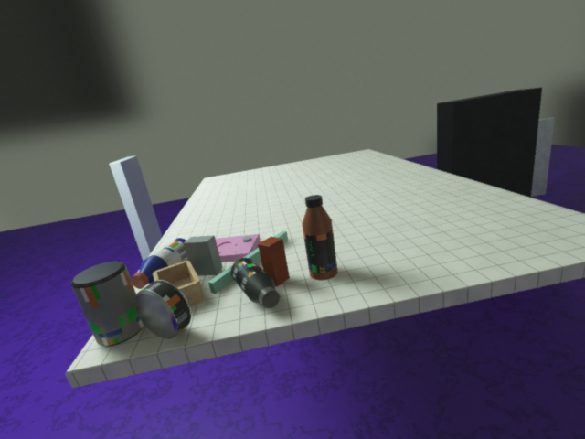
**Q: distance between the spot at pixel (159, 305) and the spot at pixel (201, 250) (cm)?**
19.6

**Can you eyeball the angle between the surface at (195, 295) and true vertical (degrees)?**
0

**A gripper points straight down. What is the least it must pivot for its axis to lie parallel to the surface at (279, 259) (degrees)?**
0

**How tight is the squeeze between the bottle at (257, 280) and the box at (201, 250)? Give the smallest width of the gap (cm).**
7.0

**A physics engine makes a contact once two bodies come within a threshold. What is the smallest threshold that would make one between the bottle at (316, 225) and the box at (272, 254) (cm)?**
3.7

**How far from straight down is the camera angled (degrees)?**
71

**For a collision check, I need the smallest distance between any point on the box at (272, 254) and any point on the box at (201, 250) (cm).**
12.1

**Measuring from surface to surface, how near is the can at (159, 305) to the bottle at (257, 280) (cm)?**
8.8

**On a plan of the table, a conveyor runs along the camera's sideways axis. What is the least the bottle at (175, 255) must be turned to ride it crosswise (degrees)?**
21

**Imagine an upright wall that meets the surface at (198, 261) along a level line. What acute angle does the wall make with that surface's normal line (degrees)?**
90

